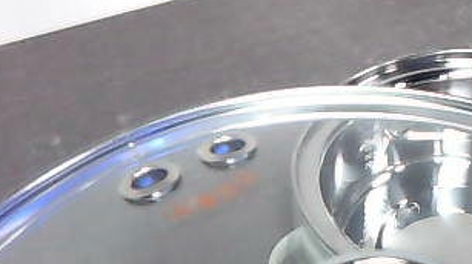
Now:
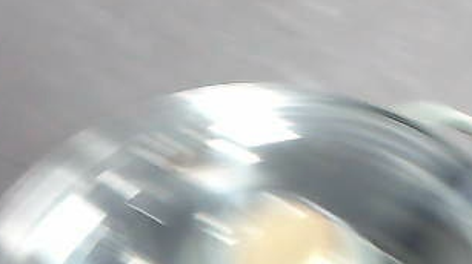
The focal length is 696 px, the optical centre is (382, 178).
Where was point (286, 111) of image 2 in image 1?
[471, 54]
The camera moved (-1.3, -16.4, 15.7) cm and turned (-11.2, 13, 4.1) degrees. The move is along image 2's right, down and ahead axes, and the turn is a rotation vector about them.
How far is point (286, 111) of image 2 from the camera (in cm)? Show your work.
In image 1: (471, 54)
Lens distortion: small
Without the rotation = (471, 54) rotated by (11.2, -13, -4.1) degrees = (298, -94)
Parallax in y = -94 − 111 = -205 px
Pixels from centre = -94 − 178 = -272 px
Depth = (focal length × move down − pixels from centre × move ahead) ÷ parallax = (696 × (-16.4) − (-272) × 15.7) ÷ (-205) = (-11414.4 − (-4270.4)) ÷ (-205) = -7144 ÷ (-205) = 34.8 cm
